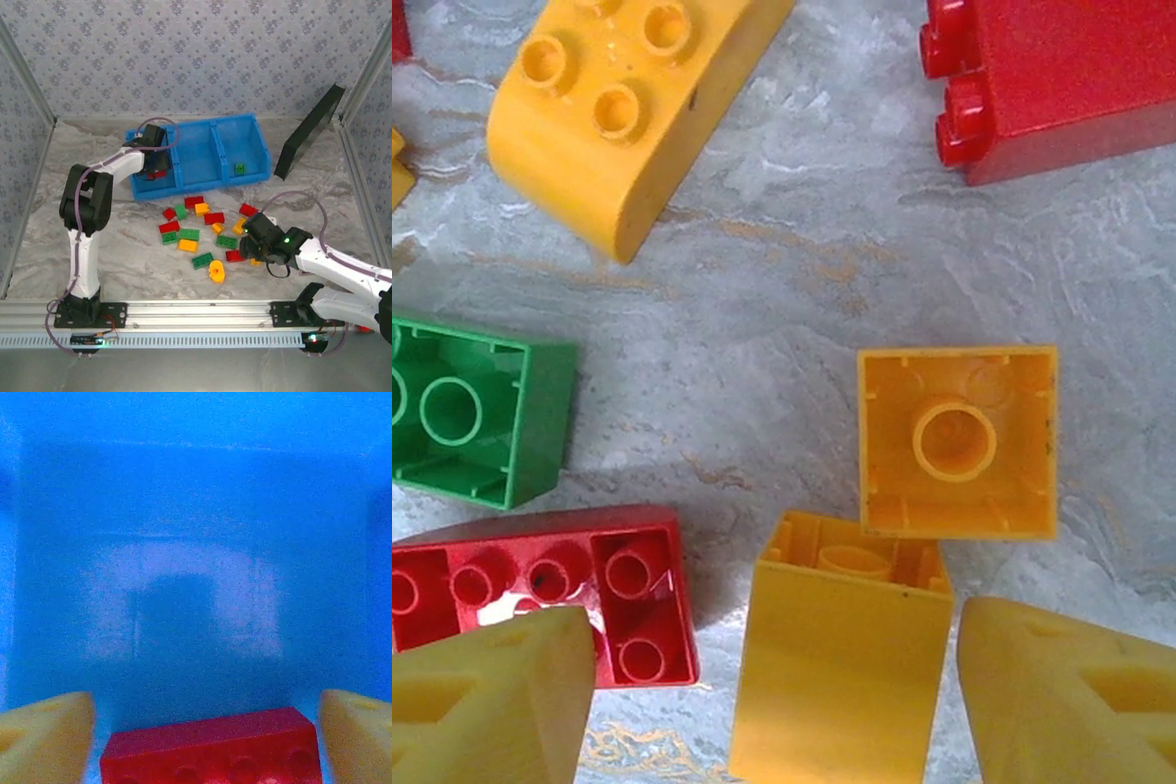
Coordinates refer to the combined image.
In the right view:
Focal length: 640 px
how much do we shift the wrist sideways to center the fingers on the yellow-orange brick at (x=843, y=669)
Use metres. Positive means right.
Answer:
0.010
